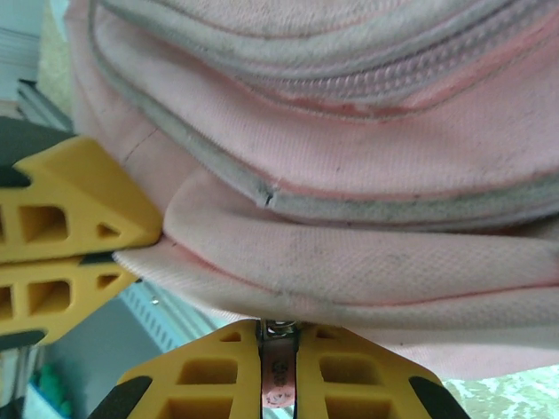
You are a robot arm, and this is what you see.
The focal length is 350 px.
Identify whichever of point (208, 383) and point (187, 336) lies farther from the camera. point (187, 336)
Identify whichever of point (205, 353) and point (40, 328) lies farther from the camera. point (40, 328)
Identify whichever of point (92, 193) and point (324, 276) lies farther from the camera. point (92, 193)
